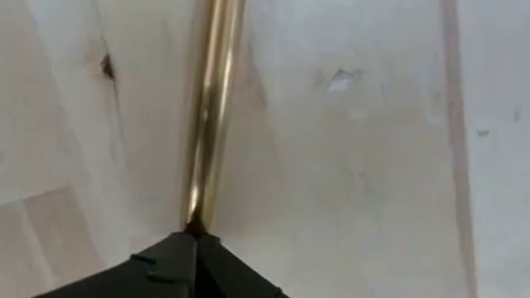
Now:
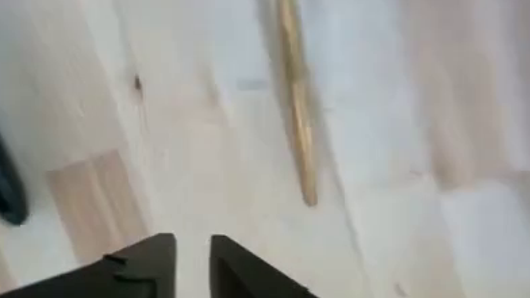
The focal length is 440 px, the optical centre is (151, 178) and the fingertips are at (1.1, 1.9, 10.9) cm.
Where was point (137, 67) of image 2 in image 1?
[108, 41]
